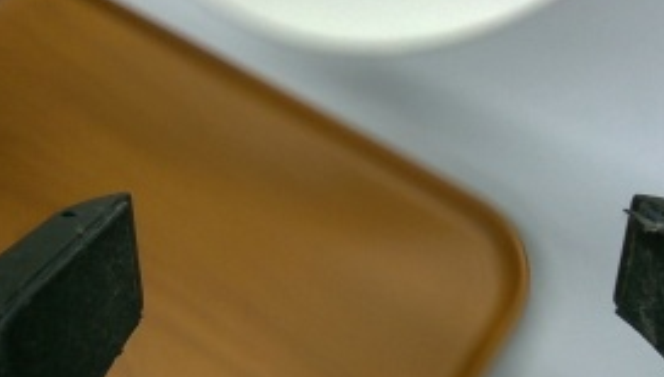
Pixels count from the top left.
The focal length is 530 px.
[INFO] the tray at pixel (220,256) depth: 22.4 centimeters
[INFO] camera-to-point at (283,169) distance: 23.9 centimeters
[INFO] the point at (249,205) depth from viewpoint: 23.3 centimeters
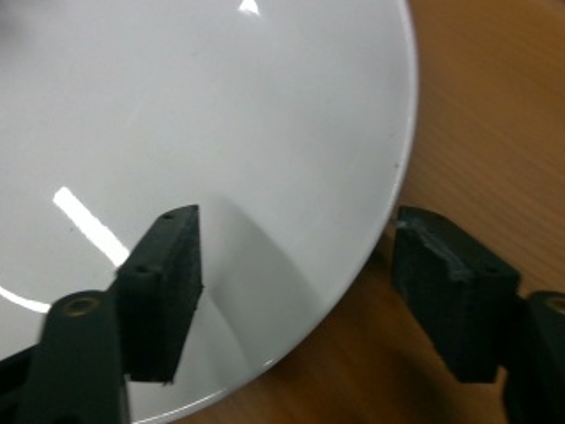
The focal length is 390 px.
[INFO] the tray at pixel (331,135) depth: 11.5 centimeters
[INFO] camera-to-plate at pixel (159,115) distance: 12.8 centimeters
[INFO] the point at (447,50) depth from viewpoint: 12.5 centimeters
